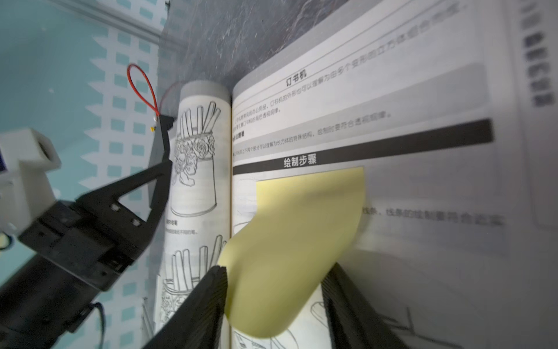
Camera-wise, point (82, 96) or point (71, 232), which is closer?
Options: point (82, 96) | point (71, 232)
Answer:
point (71, 232)
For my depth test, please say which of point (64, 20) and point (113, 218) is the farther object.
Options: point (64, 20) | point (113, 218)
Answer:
point (64, 20)
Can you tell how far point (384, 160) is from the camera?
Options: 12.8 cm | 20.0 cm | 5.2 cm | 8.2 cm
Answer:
8.2 cm
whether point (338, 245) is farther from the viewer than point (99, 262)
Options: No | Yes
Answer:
No
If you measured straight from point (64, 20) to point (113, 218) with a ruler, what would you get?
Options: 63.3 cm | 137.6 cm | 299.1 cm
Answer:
63.3 cm
